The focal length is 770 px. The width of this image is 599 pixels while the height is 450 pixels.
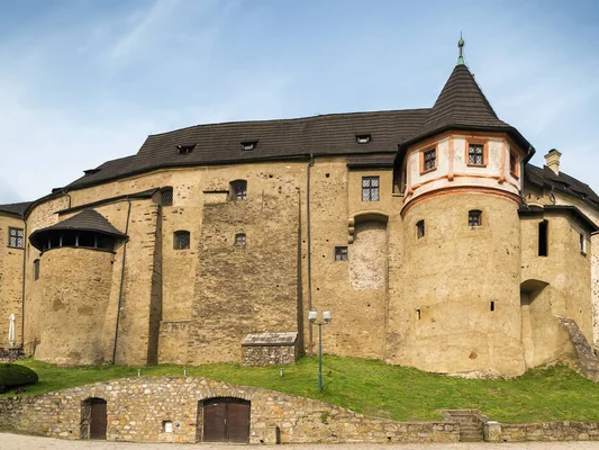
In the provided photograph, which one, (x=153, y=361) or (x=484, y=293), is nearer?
(x=484, y=293)

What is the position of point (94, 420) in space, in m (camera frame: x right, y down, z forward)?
(-7.21, 6.88, 27.07)

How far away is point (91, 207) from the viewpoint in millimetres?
41627

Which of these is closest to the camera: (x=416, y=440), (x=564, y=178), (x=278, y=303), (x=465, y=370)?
(x=416, y=440)

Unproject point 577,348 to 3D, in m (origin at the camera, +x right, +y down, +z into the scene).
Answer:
(11.29, 5.00, 30.99)

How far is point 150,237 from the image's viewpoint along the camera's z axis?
126 ft

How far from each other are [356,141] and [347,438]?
62.9 feet

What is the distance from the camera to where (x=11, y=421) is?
27.2 meters

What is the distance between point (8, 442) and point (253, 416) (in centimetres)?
747

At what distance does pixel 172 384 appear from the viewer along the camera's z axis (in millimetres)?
26143

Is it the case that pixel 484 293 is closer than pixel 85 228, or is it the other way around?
pixel 484 293

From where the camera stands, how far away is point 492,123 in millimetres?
32879

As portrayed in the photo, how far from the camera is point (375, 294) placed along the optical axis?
118ft

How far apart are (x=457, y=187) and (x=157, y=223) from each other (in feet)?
50.7

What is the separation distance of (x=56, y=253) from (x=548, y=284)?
23224mm

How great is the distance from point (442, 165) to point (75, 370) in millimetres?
18796

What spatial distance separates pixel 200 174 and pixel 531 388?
64.8 feet

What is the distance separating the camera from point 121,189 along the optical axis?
139ft

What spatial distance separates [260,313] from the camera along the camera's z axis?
1408 inches

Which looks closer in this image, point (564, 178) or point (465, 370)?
point (465, 370)

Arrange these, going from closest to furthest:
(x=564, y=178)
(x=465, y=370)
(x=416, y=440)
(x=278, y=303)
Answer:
(x=416, y=440) < (x=465, y=370) < (x=278, y=303) < (x=564, y=178)

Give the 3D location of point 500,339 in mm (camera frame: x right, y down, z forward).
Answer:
(8109, 4598, 30756)

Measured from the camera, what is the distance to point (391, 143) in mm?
38545
